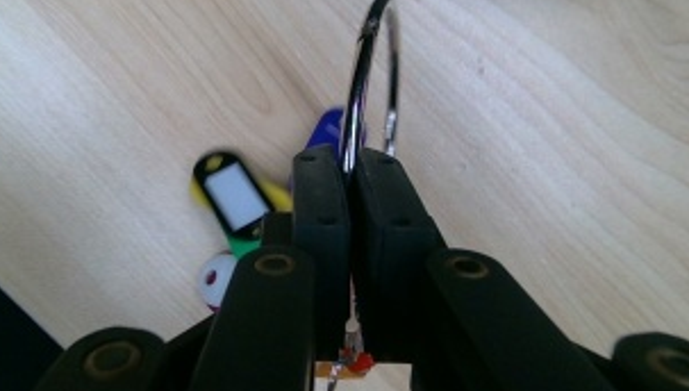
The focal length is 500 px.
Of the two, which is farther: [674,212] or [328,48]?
[674,212]

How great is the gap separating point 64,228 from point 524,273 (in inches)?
7.96

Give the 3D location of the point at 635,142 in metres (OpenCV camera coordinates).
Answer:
(0.130, -0.024, 0.232)

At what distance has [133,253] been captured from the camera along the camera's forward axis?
20.4 cm

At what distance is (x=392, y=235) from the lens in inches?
3.21

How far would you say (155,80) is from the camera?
194 mm

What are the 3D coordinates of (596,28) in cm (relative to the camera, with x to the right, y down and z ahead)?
(10.9, -7.3, 22.1)

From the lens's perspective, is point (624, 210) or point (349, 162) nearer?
point (349, 162)

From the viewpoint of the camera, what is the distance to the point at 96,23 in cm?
18.8

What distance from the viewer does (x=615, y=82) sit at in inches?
8.90

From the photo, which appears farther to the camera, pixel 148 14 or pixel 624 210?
pixel 624 210

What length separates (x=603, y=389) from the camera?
55 mm

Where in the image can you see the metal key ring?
(371, 78)

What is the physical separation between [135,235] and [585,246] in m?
0.200

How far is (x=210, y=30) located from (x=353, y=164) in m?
0.117

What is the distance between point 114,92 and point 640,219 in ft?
0.782

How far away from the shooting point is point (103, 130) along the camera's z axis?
0.194 meters

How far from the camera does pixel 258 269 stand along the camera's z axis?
2.92 inches
